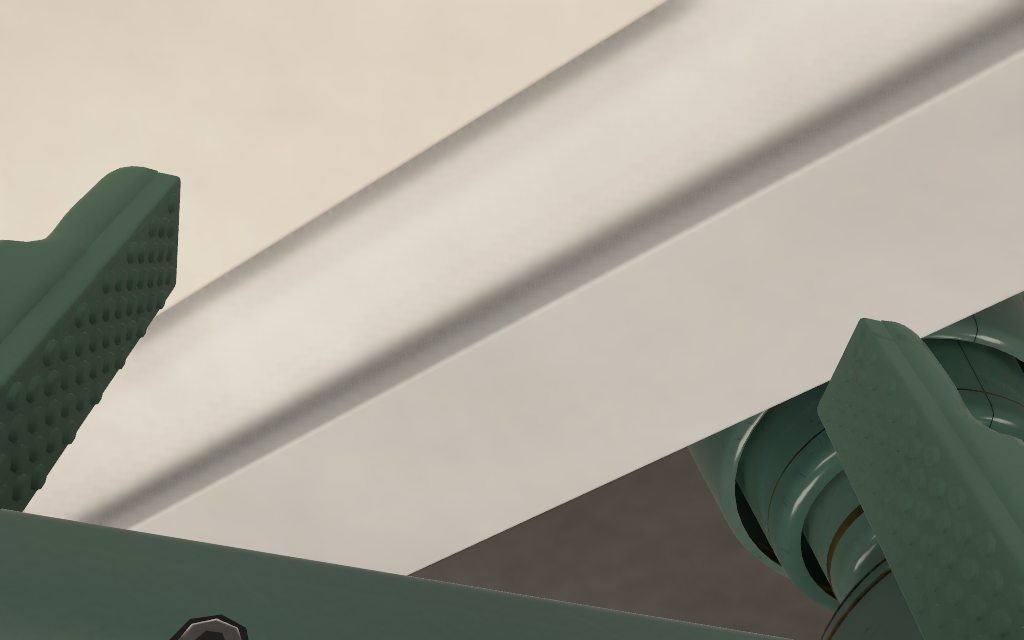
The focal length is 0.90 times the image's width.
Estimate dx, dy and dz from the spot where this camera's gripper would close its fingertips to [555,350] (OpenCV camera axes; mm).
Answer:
(14, 14, 167)

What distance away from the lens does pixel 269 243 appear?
1.009 ft

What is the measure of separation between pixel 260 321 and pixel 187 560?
0.936 feet

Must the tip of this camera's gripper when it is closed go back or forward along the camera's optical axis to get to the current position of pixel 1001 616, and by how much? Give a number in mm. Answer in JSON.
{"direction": "back", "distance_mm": 48}

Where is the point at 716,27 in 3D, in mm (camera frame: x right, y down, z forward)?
(63, -89, 282)

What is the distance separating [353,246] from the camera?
322mm

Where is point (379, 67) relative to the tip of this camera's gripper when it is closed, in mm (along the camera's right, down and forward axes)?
(-41, -72, 124)

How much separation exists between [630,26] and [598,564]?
1441mm

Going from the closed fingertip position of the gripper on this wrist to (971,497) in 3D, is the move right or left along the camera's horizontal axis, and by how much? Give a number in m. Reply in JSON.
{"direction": "right", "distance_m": 0.056}

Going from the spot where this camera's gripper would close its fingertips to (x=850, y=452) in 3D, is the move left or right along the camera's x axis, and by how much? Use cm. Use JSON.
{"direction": "right", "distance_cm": 5.2}

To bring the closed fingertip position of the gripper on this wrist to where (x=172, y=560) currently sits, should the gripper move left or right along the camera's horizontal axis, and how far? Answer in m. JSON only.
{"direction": "left", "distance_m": 0.024}

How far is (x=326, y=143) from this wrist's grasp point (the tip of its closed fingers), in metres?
0.16

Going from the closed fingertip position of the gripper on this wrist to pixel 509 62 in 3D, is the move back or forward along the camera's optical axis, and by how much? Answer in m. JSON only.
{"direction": "forward", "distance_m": 0.123}

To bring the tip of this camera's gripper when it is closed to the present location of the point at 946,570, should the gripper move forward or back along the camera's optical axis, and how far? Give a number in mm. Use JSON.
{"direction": "back", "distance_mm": 35}

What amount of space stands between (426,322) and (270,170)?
0.08 metres

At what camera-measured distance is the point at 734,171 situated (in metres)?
0.31

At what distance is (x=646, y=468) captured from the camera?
59.38 inches

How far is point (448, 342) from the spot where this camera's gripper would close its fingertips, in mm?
181

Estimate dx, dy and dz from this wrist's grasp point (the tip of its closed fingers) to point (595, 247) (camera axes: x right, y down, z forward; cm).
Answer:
(2.8, -2.2, 16.9)

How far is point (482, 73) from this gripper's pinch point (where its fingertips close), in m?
0.14
